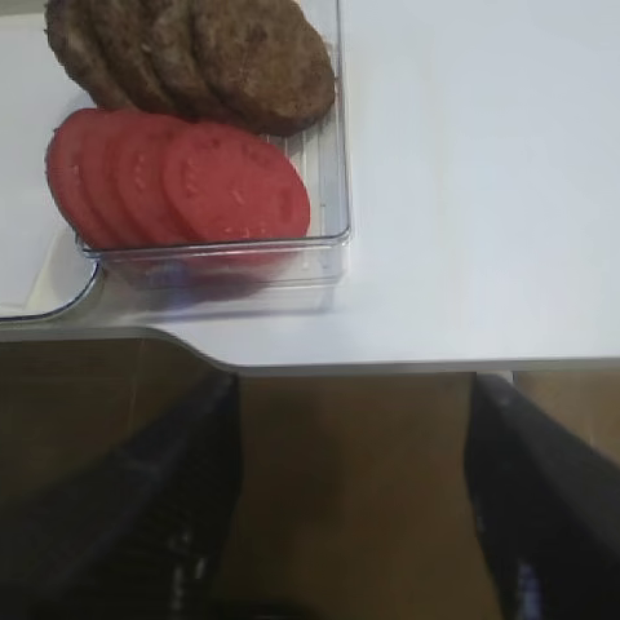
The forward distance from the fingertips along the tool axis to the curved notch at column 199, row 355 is 8 in.
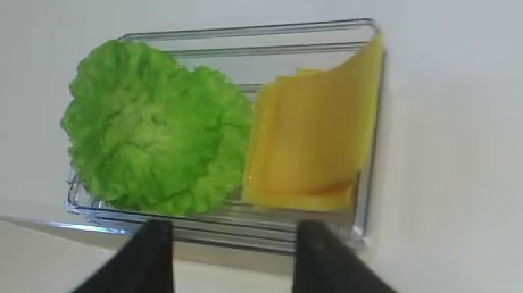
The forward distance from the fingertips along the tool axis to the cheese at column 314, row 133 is 8 in.
